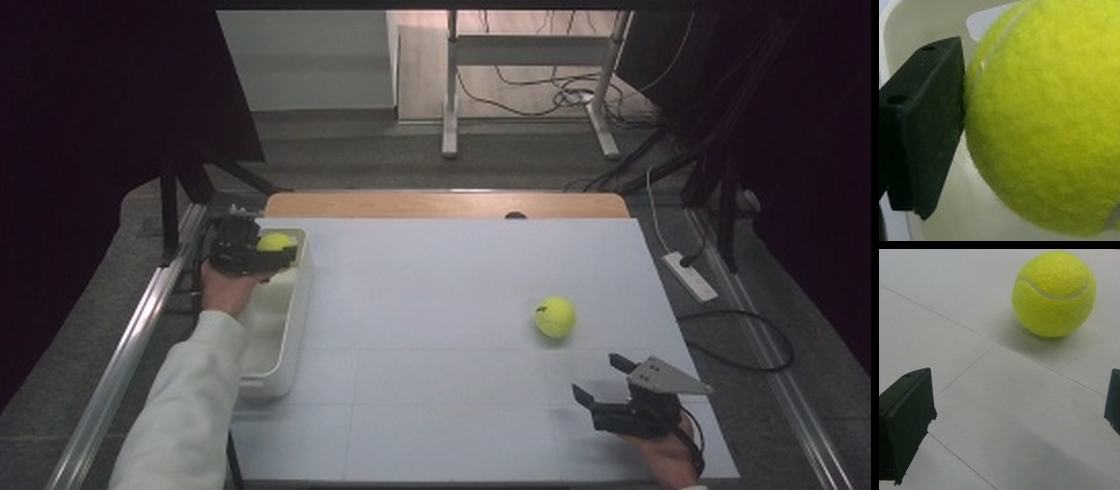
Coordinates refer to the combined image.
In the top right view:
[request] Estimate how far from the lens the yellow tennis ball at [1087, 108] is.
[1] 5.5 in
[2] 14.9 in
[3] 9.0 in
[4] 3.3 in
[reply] 4
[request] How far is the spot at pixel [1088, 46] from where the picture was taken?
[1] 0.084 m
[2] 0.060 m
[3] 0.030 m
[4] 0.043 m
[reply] 1
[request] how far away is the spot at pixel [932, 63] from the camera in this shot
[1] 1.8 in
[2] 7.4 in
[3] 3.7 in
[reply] 3
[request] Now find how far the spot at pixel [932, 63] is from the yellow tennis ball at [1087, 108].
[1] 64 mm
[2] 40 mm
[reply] 2
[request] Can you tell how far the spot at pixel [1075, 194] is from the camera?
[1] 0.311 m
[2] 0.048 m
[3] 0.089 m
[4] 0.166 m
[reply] 3
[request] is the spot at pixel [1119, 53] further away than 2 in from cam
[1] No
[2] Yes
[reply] 2
